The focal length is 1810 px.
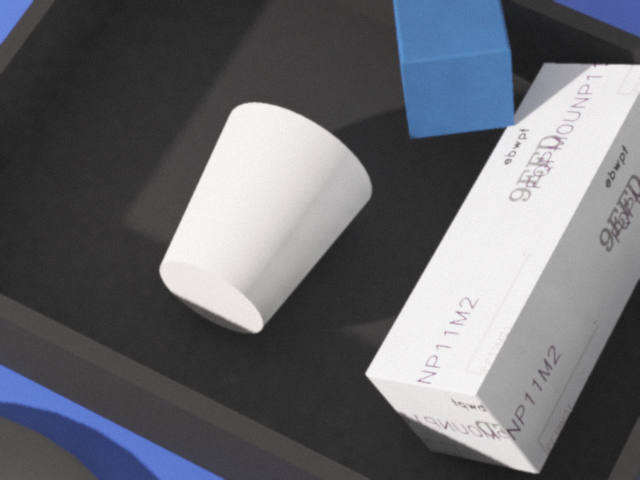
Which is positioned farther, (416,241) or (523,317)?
(416,241)

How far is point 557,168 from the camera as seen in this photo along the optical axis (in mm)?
920

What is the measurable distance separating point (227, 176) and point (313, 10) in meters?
0.180

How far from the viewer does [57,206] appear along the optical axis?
1.010m

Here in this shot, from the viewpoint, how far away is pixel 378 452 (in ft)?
3.077

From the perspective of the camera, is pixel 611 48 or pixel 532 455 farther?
pixel 611 48

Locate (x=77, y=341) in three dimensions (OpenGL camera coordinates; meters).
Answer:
(-0.119, -0.050, -0.891)

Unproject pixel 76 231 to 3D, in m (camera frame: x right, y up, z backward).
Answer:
(-0.135, 0.005, -1.003)

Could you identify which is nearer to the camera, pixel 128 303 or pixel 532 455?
pixel 532 455

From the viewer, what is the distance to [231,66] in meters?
1.052

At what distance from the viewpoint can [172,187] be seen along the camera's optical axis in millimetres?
1015

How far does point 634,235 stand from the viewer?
0.933 m

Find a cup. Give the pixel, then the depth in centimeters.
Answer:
[262,216], 91.6 centimeters

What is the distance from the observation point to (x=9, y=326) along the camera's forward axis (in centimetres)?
90.5

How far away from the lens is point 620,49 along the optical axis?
0.969m

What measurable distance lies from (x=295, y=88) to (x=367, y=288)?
135mm

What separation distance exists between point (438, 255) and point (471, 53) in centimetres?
10.4

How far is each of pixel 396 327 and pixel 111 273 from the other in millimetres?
175
